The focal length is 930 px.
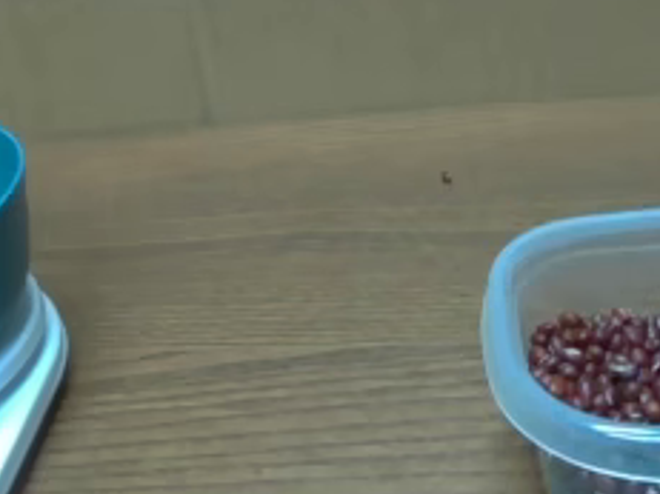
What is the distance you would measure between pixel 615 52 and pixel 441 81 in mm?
109

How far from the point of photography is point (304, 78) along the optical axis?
61.6cm

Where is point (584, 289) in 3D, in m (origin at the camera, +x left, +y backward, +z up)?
(-0.091, -0.344, -0.015)

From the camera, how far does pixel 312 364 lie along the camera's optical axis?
1.339 feet

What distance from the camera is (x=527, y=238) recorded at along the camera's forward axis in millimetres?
336

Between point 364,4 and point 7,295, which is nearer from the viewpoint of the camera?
point 7,295

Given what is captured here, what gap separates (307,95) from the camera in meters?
0.622

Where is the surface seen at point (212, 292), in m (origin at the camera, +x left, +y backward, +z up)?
(0.059, -0.463, -0.022)

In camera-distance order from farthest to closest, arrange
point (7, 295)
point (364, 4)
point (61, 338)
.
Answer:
point (364, 4) > point (61, 338) > point (7, 295)

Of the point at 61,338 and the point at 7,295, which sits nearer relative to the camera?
the point at 7,295

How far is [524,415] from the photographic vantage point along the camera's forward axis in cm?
26.8

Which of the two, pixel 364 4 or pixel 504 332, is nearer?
pixel 504 332

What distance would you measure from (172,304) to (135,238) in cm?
7.6

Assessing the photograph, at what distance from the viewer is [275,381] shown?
0.402m

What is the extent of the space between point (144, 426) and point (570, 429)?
192 mm

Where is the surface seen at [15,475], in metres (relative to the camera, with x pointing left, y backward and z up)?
(0.125, -0.370, -0.090)

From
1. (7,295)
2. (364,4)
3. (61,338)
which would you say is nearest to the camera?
(7,295)

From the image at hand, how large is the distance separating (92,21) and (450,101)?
0.247 metres

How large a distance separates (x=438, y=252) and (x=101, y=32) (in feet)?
0.967

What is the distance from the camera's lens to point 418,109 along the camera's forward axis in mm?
617

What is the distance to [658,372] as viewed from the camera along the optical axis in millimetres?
316

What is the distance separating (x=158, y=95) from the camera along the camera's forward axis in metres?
0.634

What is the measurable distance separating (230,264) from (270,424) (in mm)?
125
